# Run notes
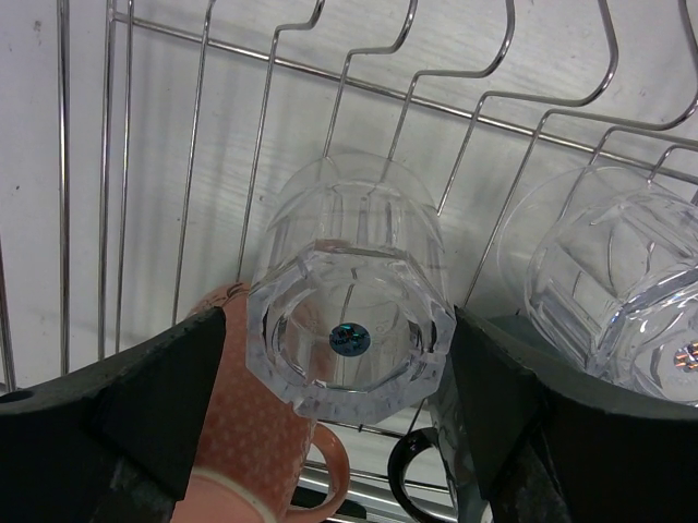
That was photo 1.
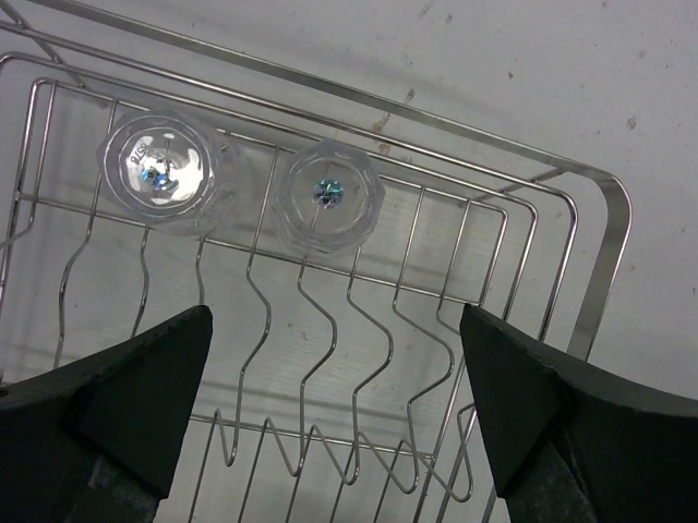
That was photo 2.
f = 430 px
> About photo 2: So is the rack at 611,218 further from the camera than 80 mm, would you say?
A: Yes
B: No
A
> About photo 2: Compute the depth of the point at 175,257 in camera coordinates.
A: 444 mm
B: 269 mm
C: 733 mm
B
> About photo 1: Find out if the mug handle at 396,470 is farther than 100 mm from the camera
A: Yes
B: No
A
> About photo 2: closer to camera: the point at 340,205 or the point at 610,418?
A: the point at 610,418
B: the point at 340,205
A
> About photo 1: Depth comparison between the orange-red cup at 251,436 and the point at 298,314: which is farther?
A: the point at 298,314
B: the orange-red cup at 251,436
B
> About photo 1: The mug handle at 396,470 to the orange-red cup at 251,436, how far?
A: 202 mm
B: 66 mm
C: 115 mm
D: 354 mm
C
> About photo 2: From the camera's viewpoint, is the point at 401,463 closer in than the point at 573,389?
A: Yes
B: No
B
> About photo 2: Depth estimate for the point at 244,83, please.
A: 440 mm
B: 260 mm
B
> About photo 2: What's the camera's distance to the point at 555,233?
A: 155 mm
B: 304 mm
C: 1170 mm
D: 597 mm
B
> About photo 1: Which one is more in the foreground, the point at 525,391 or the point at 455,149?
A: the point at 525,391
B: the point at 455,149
A
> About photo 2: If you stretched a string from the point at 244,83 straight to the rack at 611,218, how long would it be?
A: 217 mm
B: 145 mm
A
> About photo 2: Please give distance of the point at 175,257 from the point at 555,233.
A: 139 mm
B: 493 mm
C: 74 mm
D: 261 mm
D
